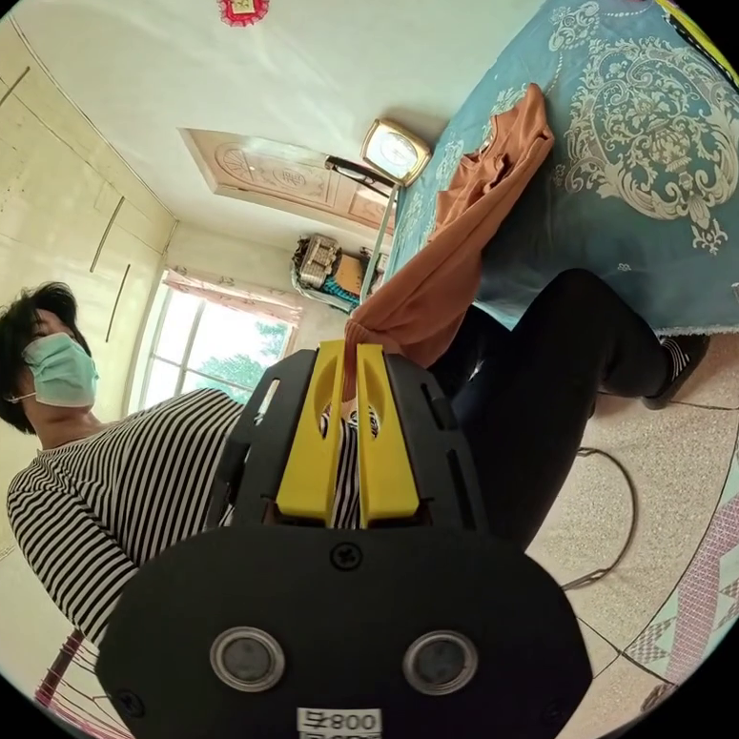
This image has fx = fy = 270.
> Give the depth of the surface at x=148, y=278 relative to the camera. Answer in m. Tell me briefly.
Estimated at 3.25 metres.
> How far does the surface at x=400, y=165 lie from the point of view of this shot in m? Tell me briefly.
Estimated at 1.50 metres.
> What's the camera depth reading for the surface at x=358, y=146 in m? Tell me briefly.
1.50 metres.
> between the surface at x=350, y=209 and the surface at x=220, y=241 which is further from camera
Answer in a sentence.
The surface at x=220, y=241 is further away.
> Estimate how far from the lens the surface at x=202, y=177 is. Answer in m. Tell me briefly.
About 2.16 metres.
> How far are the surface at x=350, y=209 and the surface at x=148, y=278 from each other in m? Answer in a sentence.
It's about 3.48 metres.
